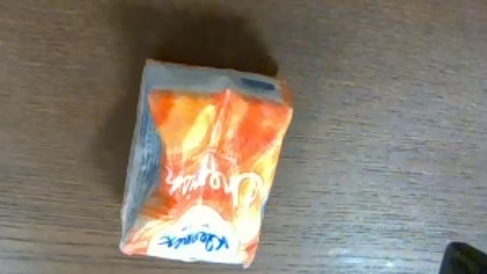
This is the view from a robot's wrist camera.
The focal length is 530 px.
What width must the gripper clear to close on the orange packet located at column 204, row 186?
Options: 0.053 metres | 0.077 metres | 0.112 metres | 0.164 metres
0.053 metres
